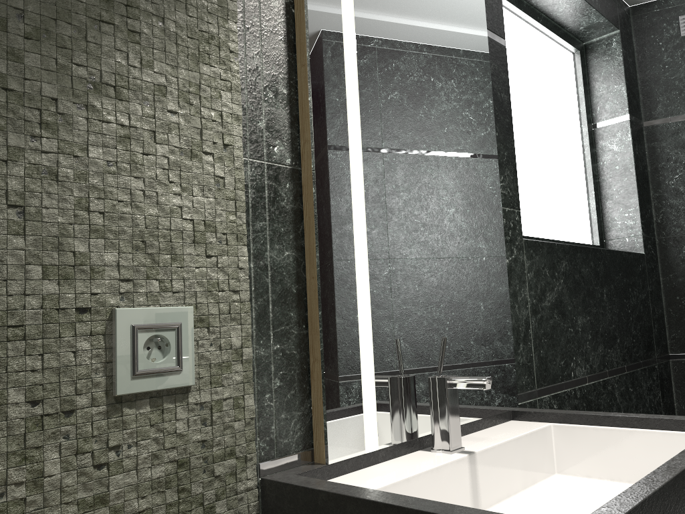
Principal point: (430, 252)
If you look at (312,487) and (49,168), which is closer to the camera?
(49,168)

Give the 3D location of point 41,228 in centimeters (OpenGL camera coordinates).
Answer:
(-54, 3, -82)

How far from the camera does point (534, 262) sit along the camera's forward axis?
6.15 ft

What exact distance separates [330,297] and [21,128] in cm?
56

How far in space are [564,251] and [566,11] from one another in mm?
1186

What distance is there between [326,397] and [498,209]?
79 cm

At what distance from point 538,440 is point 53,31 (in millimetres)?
1275

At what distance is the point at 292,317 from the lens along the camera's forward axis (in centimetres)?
113

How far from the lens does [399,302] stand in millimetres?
1299

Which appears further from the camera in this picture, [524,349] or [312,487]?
[524,349]

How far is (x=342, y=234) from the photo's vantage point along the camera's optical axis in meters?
1.19

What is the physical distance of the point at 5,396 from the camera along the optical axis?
763 mm

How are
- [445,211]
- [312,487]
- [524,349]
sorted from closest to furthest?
1. [312,487]
2. [445,211]
3. [524,349]

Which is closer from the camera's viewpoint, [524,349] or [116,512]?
[116,512]

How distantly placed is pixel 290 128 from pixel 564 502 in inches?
38.6

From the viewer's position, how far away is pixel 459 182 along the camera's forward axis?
1.53 metres

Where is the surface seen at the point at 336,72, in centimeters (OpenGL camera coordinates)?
(-20, 38, -124)

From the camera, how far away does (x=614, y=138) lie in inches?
109

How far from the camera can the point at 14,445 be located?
0.77 m

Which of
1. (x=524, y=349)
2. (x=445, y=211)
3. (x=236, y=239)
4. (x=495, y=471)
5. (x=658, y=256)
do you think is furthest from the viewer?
(x=658, y=256)

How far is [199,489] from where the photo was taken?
3.10ft

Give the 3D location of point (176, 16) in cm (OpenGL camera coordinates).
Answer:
(-44, 41, -102)

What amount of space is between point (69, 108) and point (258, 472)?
26.2 inches
